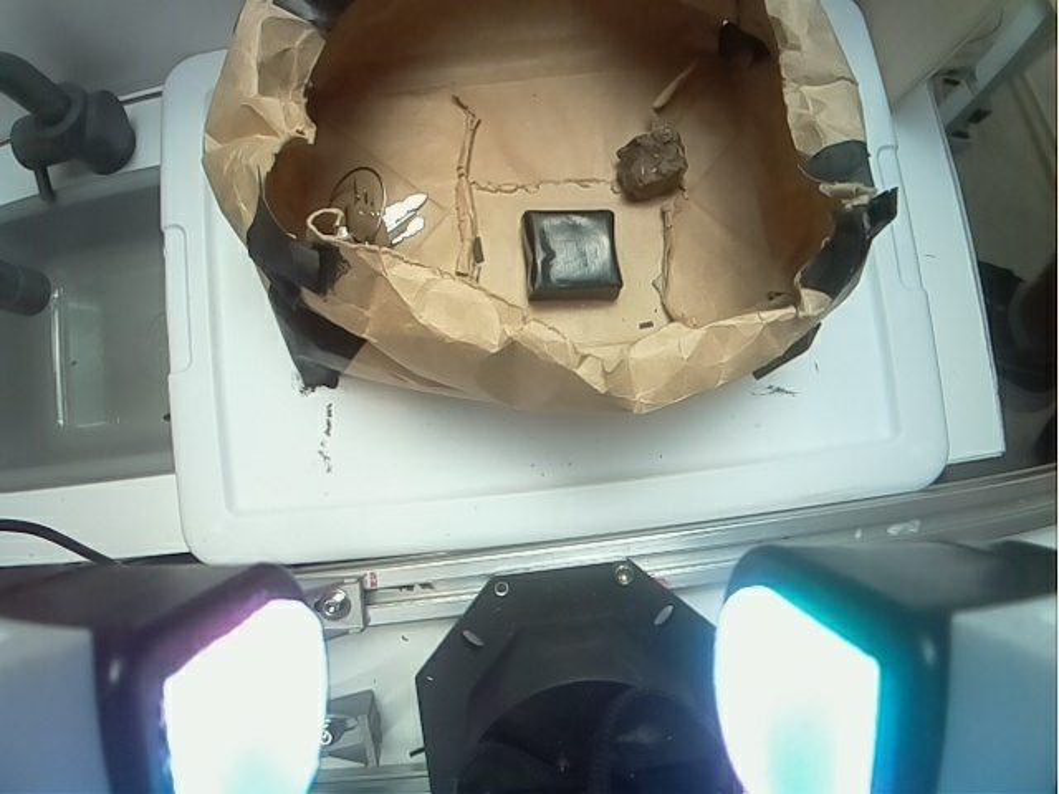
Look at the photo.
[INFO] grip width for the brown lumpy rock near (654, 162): 3.5 centimetres.
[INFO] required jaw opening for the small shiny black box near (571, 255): 4.7 centimetres.
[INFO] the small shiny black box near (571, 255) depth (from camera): 28.0 centimetres.
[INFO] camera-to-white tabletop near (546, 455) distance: 28.8 centimetres.
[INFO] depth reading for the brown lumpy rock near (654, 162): 27.2 centimetres.
